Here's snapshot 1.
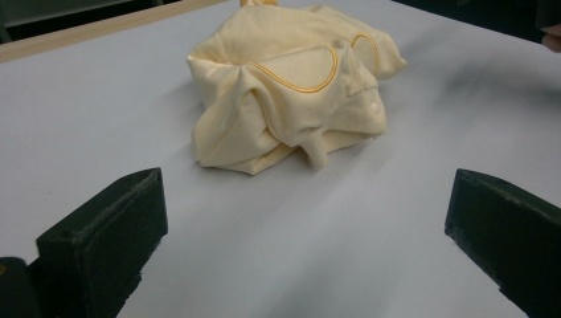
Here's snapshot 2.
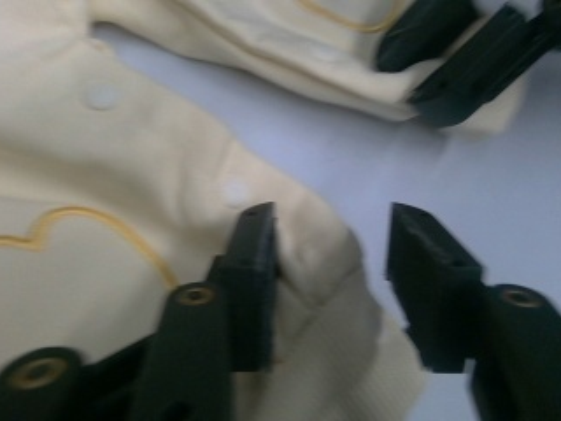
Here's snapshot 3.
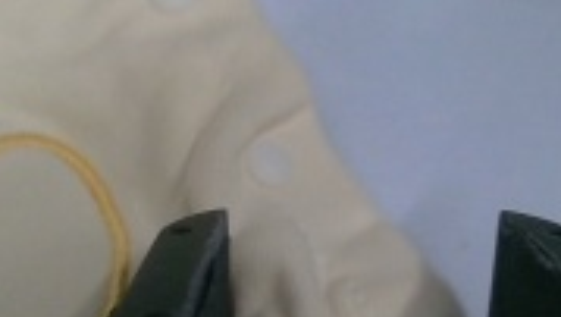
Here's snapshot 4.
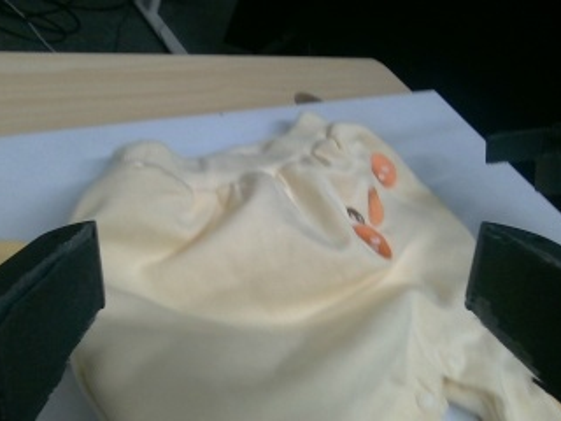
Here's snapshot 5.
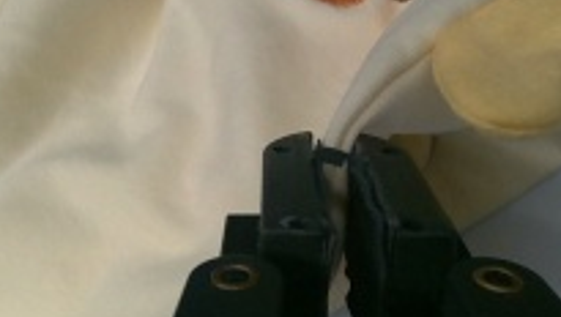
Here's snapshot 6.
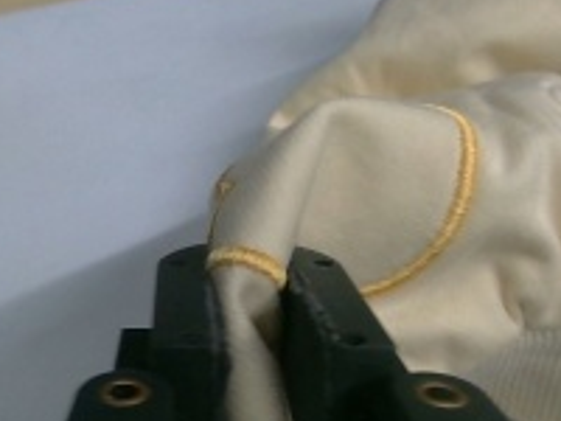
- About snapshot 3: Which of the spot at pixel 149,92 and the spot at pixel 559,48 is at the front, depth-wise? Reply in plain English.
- It looks like the spot at pixel 149,92 is nearer.
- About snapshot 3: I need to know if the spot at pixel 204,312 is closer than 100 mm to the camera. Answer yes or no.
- yes
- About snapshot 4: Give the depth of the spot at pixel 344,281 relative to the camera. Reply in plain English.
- Roughly 212 mm.
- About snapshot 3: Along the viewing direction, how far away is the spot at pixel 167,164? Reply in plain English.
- It's about 120 mm away.
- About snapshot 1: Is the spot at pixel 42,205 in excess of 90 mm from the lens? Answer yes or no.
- yes
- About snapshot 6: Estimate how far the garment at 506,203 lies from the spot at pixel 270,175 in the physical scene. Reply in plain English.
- It comes to 49 mm.
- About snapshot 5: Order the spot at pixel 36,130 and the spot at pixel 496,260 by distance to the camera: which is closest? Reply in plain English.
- Looks like the spot at pixel 496,260.
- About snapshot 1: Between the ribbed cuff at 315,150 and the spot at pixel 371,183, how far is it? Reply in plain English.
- I get 56 mm.
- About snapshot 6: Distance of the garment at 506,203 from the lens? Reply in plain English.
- 125 mm.
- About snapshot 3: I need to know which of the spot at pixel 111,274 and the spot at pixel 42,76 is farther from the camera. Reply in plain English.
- The spot at pixel 42,76 is the farther one.
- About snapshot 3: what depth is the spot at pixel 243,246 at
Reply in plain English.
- 96 mm.
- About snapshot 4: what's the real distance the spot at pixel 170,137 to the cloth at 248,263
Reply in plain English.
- ~114 mm
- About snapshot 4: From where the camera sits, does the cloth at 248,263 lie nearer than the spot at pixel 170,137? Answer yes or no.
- yes
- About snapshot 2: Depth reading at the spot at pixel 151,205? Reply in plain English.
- 111 mm or so.
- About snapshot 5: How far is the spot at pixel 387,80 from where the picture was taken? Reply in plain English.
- 92 mm.
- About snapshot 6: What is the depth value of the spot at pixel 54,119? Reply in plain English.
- Maybe 270 mm.
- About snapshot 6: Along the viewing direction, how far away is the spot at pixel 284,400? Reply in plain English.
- That's 90 mm.
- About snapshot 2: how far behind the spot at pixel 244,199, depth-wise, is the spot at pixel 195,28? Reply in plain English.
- Around 38 mm deeper.
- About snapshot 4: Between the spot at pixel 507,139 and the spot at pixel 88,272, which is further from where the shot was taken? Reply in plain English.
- The spot at pixel 507,139 is the more distant one.
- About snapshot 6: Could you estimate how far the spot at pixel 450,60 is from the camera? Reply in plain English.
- 212 mm.
